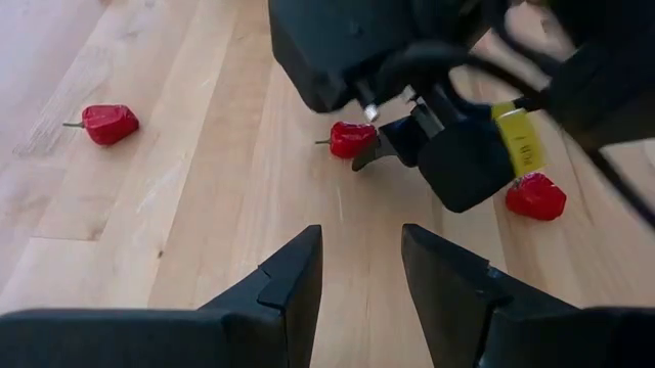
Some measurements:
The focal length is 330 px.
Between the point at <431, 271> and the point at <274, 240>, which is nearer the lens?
point at <431, 271>
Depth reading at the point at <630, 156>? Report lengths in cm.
27.4
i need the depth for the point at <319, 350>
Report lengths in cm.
19.5
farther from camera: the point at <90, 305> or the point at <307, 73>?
point at <90, 305>
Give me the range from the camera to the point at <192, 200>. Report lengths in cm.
24.1
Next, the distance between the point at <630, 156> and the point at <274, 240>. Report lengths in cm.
29.9
